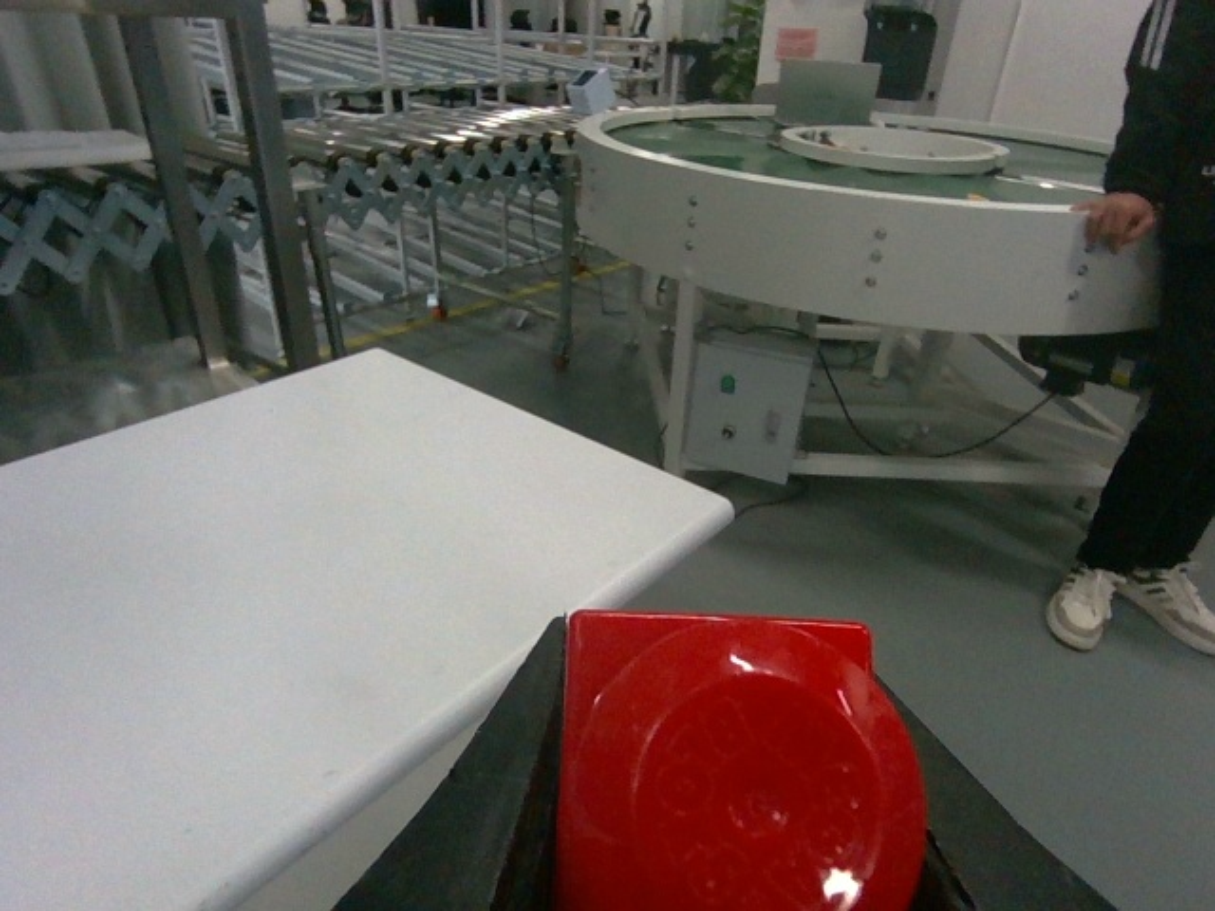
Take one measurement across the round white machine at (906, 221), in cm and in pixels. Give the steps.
Real size ~ 119.2 cm
Opposite edges: (582, 189), (1153, 246)
Size in pixels = sqrt((1153 - 582)**2 + (246 - 189)**2) = 574 px
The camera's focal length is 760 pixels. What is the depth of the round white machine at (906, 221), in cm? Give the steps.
Depth = focal length * real size / size in pixels = 760 * 119.2 / 574 = 157.8 cm
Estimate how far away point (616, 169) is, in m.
1.715
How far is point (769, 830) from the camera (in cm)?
6.2
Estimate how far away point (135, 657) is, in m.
0.461
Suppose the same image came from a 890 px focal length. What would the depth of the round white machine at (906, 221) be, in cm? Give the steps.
Depth = focal length * real size / size in pixels = 890 * 119.2 / 574 = 184.8 cm
